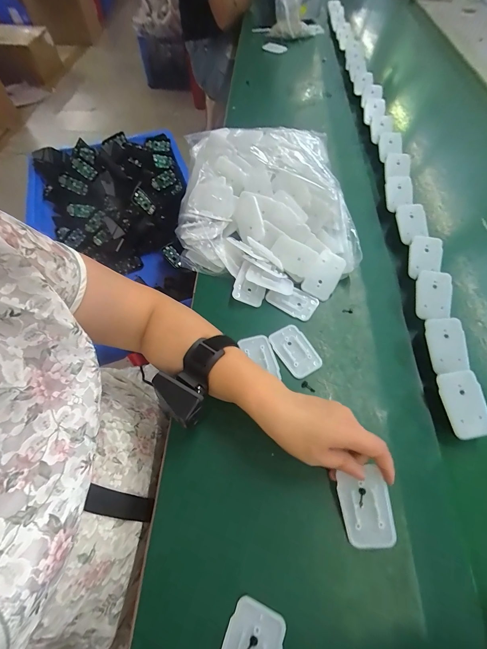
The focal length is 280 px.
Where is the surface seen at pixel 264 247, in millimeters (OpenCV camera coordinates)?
(31, -112, 404)

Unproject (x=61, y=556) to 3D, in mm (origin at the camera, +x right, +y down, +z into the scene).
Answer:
(-130, 166, 201)

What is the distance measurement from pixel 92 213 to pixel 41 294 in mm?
598

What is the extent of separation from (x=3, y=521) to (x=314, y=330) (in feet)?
1.115

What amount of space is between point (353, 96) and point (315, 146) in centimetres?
29.6

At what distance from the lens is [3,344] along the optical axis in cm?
19.6

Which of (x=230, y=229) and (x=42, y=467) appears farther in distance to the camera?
(x=230, y=229)

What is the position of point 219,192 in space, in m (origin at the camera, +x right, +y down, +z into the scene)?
(-0.036, -0.204, 0.430)

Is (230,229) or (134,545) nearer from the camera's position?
(134,545)

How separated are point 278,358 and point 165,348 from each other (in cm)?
13.8

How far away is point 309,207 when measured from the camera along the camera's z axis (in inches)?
16.77

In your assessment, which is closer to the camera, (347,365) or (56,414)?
(56,414)

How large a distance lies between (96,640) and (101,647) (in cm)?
1.1

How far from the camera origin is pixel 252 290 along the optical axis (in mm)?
404

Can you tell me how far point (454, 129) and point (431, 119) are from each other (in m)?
0.100

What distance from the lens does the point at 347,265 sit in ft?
1.303

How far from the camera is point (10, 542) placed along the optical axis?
0.184 metres

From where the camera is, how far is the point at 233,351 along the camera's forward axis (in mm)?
301

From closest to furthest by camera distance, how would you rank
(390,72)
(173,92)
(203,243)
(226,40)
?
1. (203,243)
2. (390,72)
3. (226,40)
4. (173,92)

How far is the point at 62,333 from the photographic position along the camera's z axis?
228 millimetres

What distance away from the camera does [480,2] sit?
0.782 m

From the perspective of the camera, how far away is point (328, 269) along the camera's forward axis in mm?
396

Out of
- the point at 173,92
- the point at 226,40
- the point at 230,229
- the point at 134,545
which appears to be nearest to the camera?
the point at 134,545
